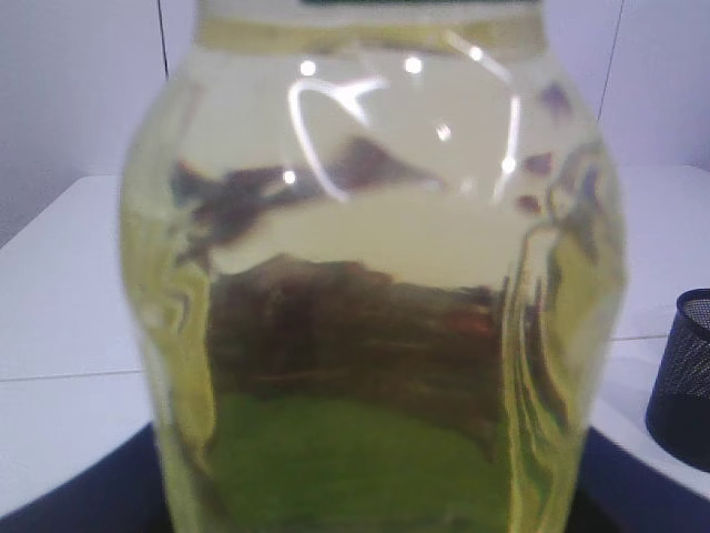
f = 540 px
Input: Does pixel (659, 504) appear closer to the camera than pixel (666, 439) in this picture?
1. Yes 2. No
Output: 1.
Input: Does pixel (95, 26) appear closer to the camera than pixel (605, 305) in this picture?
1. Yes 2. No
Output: 2.
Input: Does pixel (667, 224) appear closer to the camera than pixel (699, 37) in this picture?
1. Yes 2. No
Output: 1.
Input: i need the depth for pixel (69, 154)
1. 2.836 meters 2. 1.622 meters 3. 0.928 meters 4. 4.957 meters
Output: 3.
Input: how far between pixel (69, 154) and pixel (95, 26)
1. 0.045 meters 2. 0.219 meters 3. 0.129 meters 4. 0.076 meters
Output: 2.
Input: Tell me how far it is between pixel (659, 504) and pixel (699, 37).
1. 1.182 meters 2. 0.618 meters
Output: 1.
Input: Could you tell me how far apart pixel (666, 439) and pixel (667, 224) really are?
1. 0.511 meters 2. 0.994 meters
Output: 1.
